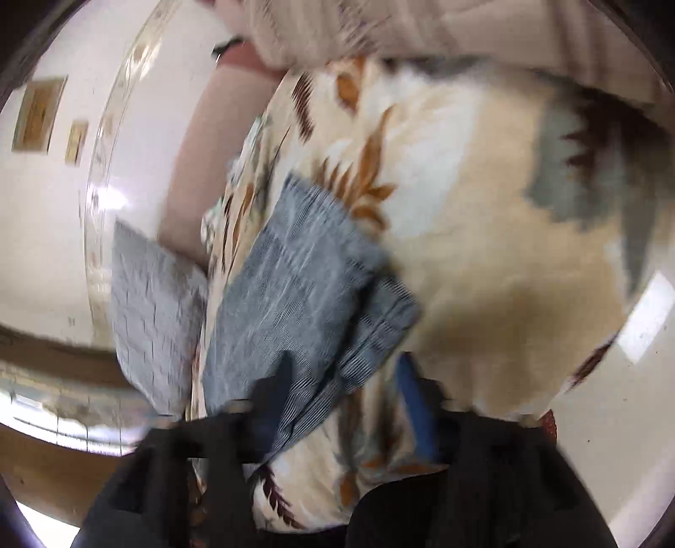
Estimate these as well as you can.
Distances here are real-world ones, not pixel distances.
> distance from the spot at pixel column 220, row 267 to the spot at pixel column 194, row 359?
33.6 centimetres
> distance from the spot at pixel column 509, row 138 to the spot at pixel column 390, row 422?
15.9 centimetres
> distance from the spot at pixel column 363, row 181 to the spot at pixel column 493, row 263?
10.1 centimetres
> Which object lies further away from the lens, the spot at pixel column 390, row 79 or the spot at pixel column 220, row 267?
the spot at pixel column 220, row 267
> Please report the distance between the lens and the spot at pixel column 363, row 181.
16.1 centimetres
